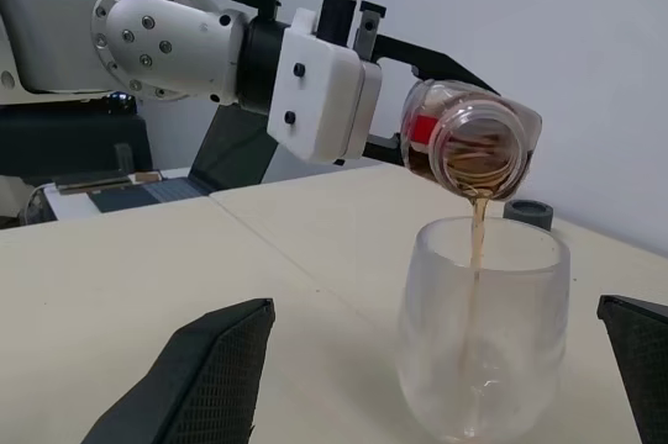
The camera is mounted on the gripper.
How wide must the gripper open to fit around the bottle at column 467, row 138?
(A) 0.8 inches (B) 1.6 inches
B
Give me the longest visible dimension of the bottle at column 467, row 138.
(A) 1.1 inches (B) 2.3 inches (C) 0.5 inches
B
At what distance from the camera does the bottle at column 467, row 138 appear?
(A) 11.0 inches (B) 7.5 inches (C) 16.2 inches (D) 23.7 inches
B
